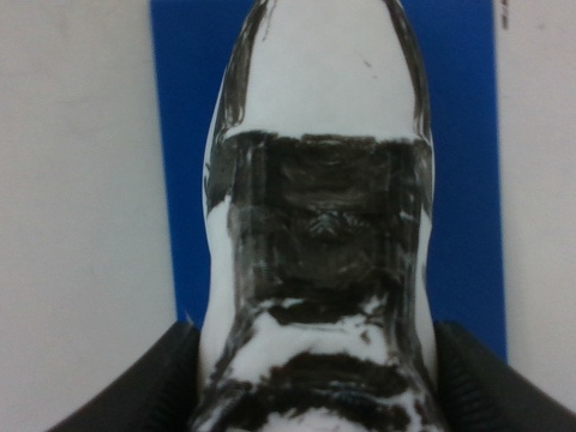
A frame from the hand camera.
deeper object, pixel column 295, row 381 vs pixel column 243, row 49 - pixel column 243, row 49
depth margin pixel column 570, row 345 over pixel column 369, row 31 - 7.2 cm
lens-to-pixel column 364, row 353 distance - 8.0 cm
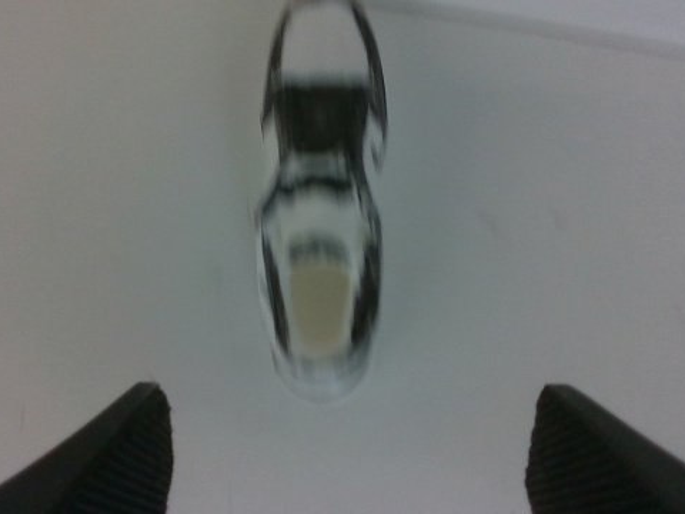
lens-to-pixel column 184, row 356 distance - 28.5 cm
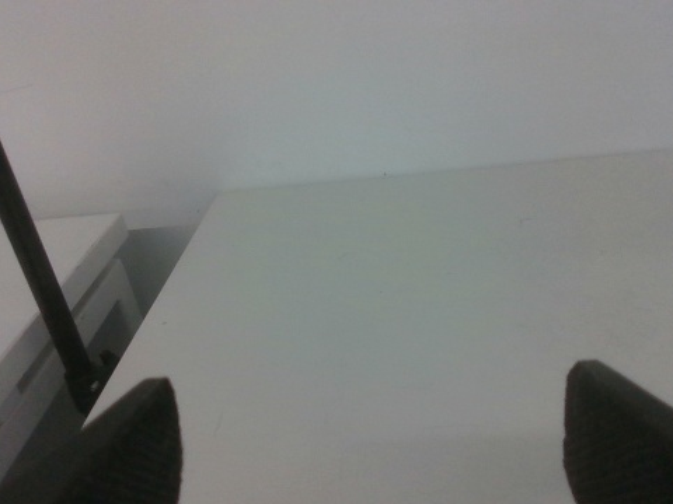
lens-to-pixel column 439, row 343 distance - 38.4 cm
